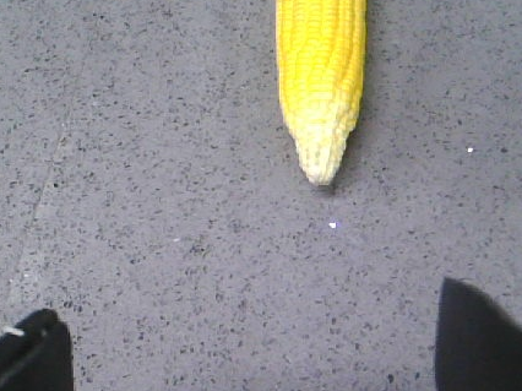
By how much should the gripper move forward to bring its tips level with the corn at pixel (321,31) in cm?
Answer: 21.6 centimeters
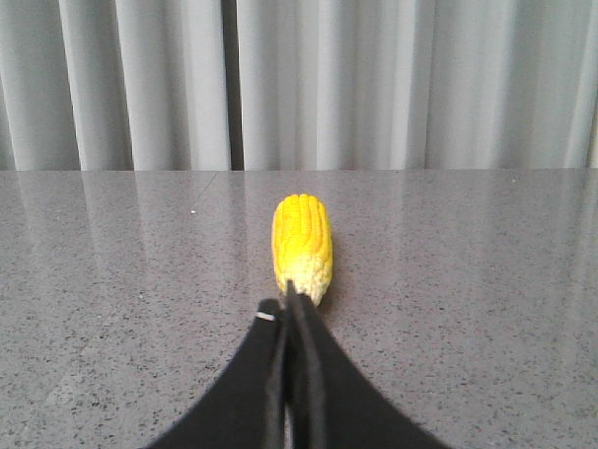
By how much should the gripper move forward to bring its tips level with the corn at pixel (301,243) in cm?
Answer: 22.4 centimeters
